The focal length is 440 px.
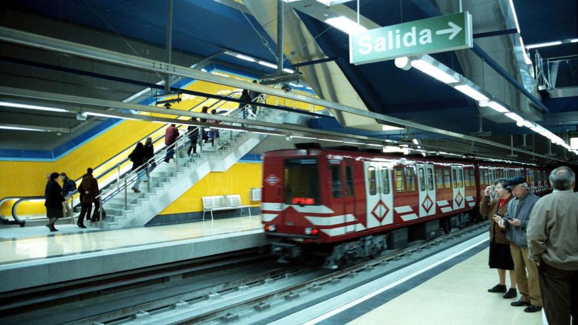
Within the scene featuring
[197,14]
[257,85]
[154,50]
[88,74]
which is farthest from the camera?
[154,50]

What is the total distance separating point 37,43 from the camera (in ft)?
15.3

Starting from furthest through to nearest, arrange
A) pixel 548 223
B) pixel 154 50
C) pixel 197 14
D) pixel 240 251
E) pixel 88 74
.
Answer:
pixel 154 50 > pixel 197 14 > pixel 240 251 > pixel 88 74 > pixel 548 223

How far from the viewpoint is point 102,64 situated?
14.2 m

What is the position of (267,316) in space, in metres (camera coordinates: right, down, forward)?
(-0.33, 2.39, 6.84)

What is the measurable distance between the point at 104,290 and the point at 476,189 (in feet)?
47.4

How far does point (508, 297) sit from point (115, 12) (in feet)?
39.4

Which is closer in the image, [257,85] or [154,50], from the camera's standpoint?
[257,85]

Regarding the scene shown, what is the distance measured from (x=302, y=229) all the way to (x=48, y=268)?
460 cm

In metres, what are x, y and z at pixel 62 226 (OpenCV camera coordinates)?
(-6.26, 1.78, 12.16)

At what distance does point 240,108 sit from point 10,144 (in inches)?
280

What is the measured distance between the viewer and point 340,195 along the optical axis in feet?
29.8

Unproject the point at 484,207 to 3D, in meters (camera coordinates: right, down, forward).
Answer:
(2.97, 0.69, 6.69)

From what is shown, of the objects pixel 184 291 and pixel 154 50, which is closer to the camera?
pixel 184 291

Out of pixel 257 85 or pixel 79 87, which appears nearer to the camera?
pixel 257 85

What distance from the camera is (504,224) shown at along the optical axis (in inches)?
219

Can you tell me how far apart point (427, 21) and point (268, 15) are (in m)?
5.27

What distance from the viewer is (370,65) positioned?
44.2 feet

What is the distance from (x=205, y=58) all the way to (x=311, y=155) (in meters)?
9.66

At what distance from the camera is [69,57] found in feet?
43.4

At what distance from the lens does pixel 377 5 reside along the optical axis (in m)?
10.6

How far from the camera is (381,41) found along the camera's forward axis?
5438 millimetres

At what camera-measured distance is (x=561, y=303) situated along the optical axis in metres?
4.05
